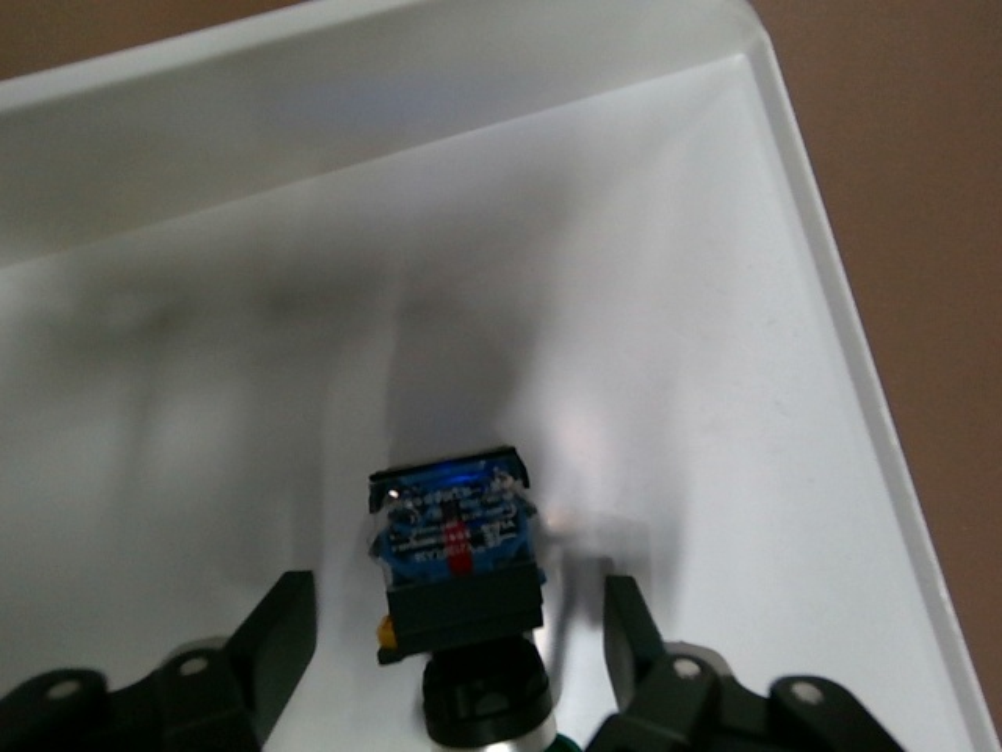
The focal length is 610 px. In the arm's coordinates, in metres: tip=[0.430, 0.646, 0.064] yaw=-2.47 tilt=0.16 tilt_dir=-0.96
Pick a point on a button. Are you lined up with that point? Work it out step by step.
Button: at (457, 566)
Going straight down, the gripper lands at: (465, 599)
Gap right in the image ≈ 0.000 m
Gap up in the image ≈ 0.018 m
Image right, in the arm's axes = (cos(yaw), sin(yaw)) = (cos(-2.47), sin(-2.47)) = (-0.783, -0.622)
Image up, in the arm's axes = (-sin(yaw), cos(yaw)) = (0.622, -0.783)
Move = gap right * image right + gap up * image up = 0.000 * (-0.783, -0.622) + 0.018 * (0.622, -0.783) = (0.011, -0.014) m
New position = tip + move = (0.430, 0.646) + (0.011, -0.014) = (0.441, 0.632) m
Length of the move = sqrt(0.011^2 + (-0.014)^2) = 0.018 m
Lined up (within 0.02 m)? 0.018 < 0.02, so yes
